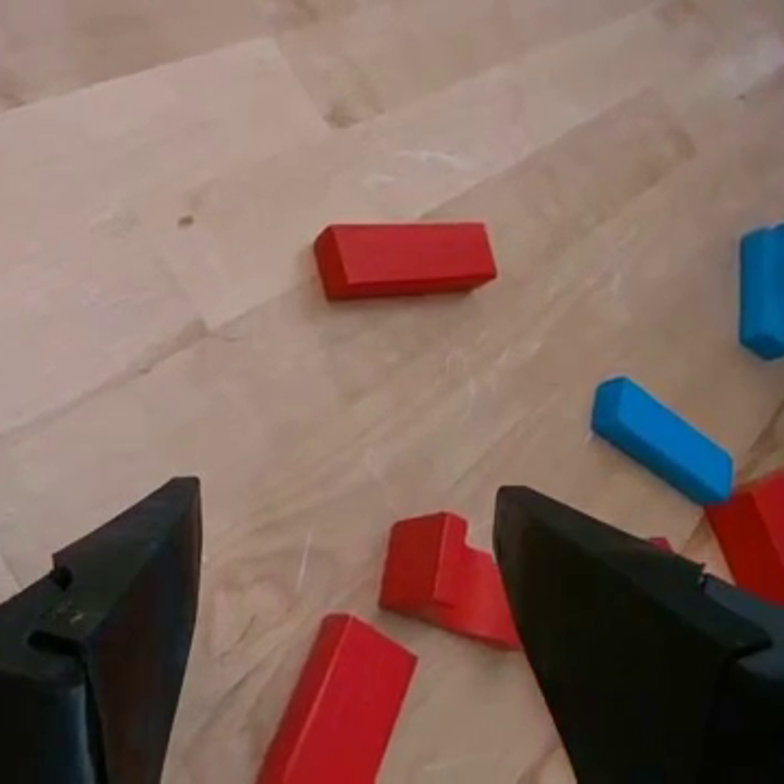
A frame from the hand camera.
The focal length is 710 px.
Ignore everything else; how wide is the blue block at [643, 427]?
I'd put it at 0.028 meters.
